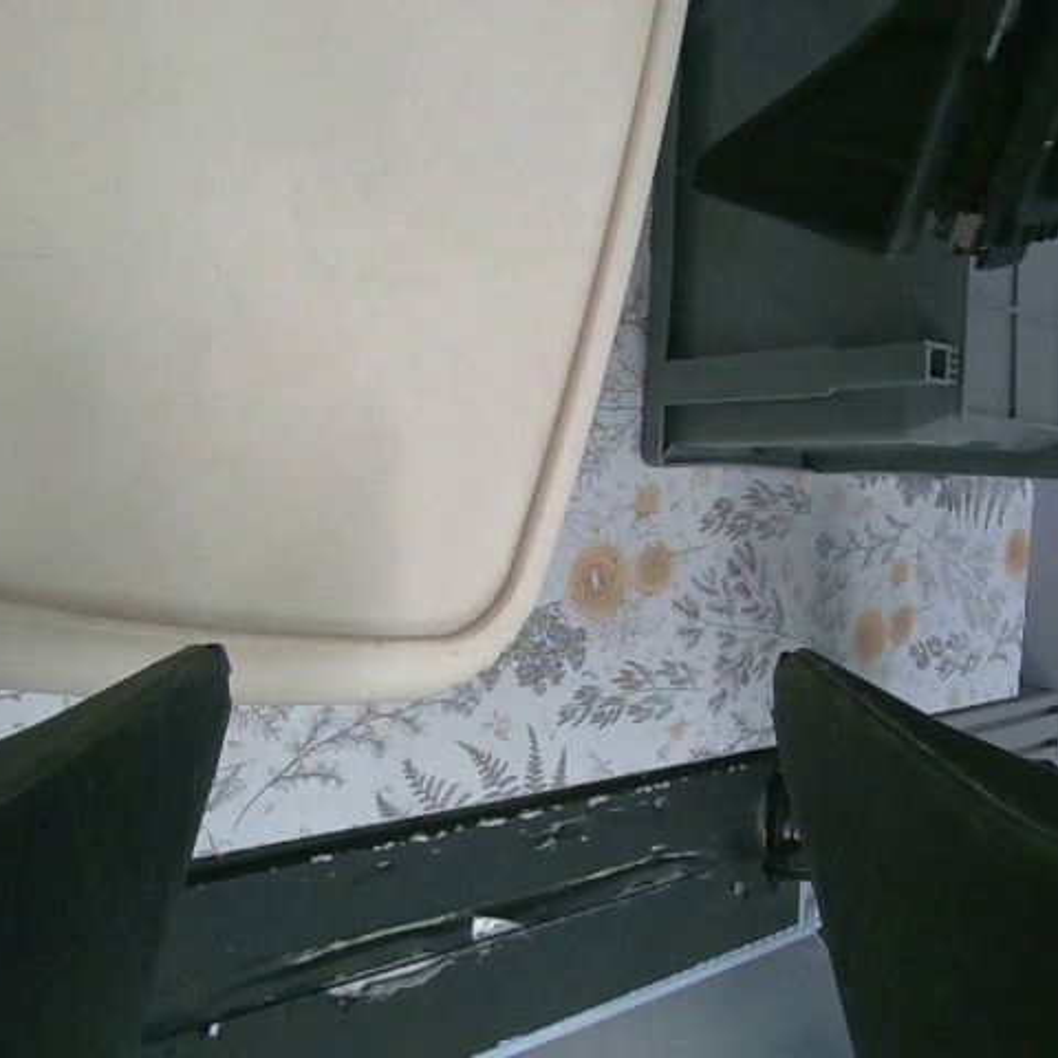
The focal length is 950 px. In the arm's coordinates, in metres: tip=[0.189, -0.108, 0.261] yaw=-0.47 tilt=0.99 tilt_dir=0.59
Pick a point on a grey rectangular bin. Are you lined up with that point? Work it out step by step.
Grey rectangular bin: at (845, 358)
Where the gripper would land if it went straight down: (327, 615)
Error right in the image ≈ 0.283 m
Error up in the image ≈ 0.085 m
Image right, in the arm's axes = (cos(yaw), sin(yaw)) = (cos(-0.47), sin(-0.47)) = (0.892, -0.453)
Image up, in the arm's axes = (-sin(yaw), cos(yaw)) = (0.453, 0.892)
Move = error right × image right + error up × image up = 0.283 × (0.892, -0.453) + 0.085 × (0.453, 0.892) = (0.291, -0.052) m
Target = tip + move = (0.189, -0.108) + (0.291, -0.052) = (0.480, -0.160) m
Length of the move = √(0.291² + (-0.052)²) = 0.296 m
Lined up (within 0.02 m)? 0.296 ≥ 0.02, so no
